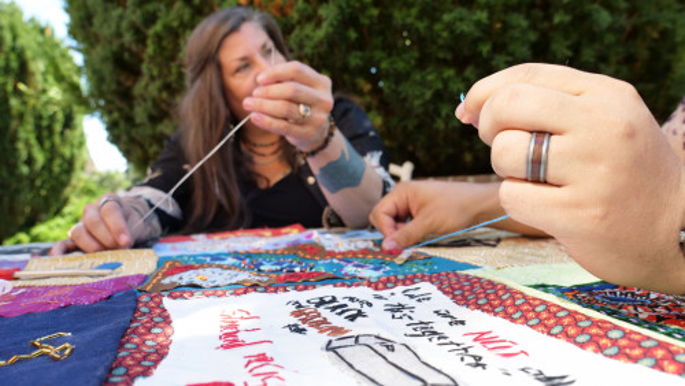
- distance camera the dark shirt
- Approximately 1.29 m.
